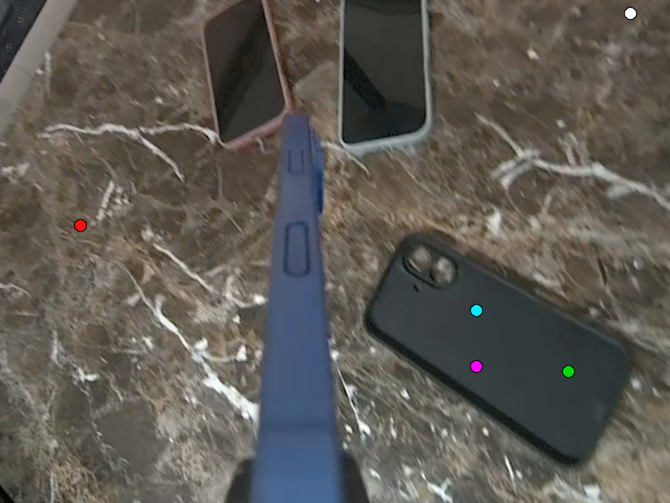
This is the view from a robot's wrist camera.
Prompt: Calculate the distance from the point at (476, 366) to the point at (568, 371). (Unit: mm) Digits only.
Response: 51

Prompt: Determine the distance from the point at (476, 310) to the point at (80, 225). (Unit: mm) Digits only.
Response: 387

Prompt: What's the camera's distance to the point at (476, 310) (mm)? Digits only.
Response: 374

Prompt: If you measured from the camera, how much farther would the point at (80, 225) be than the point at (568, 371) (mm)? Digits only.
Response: 202

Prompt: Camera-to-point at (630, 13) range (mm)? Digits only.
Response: 381

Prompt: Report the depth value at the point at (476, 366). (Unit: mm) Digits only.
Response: 366

